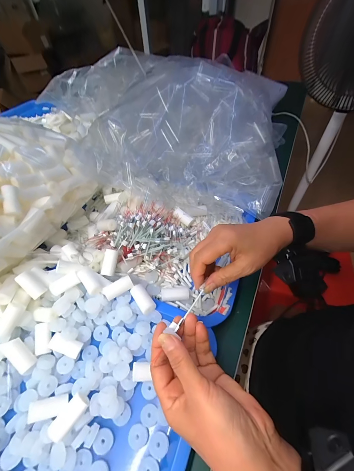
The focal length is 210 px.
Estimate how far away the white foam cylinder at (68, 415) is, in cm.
23.3
